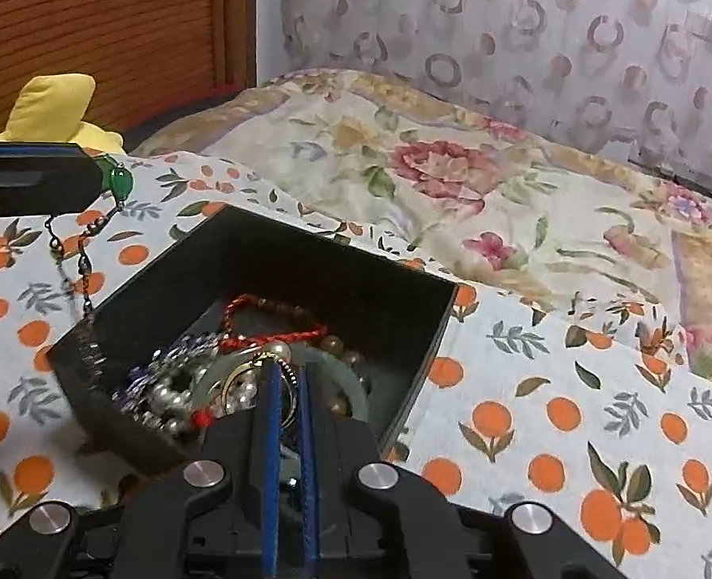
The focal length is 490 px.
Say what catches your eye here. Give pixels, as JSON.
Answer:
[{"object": "red cord bracelet", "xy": [285, 330]}, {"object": "green bead necklace", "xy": [119, 180]}, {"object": "pale green bangle", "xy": [333, 366]}]

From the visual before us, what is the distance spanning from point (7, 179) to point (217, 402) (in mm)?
126

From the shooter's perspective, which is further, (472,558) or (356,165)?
(356,165)

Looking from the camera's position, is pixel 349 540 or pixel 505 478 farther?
pixel 505 478

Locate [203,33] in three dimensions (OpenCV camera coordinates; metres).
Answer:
(-0.381, -0.660, 1.101)

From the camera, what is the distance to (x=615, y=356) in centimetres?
27.3

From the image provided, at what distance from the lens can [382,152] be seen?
1.078 m

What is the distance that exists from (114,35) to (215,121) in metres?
0.304

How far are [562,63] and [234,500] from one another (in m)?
2.030

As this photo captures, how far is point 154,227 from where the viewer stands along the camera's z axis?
325mm

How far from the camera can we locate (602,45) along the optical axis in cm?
156.4

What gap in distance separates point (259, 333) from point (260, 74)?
2215 mm

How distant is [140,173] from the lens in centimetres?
37.8

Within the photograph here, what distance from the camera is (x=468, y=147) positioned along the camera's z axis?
1.152m

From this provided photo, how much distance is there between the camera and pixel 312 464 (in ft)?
0.280

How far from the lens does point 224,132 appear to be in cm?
97.1

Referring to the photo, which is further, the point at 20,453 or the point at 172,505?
the point at 20,453

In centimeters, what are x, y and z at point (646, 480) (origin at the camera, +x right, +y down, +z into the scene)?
(15.3, 9.9, 20.8)
